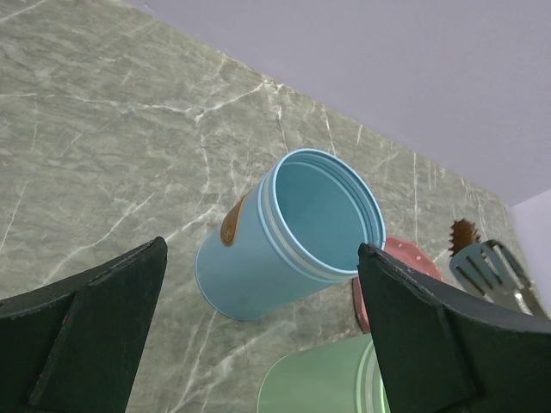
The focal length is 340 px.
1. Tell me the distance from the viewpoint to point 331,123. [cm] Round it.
59
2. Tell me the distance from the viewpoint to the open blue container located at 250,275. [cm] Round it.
27
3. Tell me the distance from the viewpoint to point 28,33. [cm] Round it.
36
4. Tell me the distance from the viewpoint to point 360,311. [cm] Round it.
42
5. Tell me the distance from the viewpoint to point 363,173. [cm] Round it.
57
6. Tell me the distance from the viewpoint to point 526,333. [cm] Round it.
5
